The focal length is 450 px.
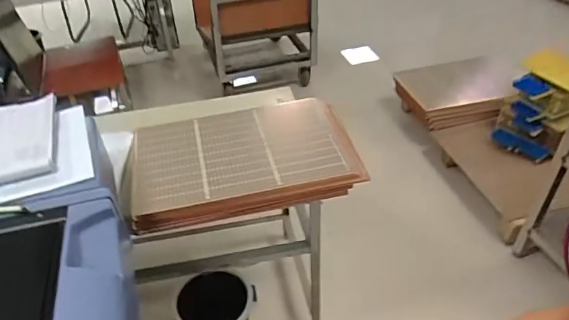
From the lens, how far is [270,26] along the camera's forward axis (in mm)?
2721

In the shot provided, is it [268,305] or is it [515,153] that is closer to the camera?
[268,305]

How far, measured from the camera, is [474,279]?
1.755 meters

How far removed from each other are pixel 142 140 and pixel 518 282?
58.68 inches

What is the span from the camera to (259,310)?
1571mm

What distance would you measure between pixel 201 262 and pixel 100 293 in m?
0.543

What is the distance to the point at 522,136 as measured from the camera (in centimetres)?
201.0

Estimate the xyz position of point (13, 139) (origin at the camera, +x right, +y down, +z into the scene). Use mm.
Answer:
(-559, -41, 889)

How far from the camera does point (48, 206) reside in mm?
779

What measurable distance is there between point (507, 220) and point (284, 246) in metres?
1.026

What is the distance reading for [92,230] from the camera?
2.480 feet

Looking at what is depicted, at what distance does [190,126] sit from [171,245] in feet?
2.230

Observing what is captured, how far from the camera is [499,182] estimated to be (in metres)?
1.957

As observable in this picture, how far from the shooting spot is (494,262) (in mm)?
1790

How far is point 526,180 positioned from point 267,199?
1307mm

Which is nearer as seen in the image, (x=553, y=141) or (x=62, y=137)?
(x=62, y=137)

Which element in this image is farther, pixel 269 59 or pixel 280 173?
pixel 269 59

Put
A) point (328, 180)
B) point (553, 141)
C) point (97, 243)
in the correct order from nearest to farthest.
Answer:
1. point (97, 243)
2. point (328, 180)
3. point (553, 141)

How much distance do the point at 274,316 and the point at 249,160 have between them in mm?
716

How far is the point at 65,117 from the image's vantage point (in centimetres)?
98.8

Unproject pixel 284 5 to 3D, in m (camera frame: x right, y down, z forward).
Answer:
(-0.016, -0.861, 2.590)

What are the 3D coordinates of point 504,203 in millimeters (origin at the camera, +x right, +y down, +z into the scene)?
(872, 182, 1872)

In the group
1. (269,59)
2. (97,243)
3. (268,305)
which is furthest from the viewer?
(269,59)
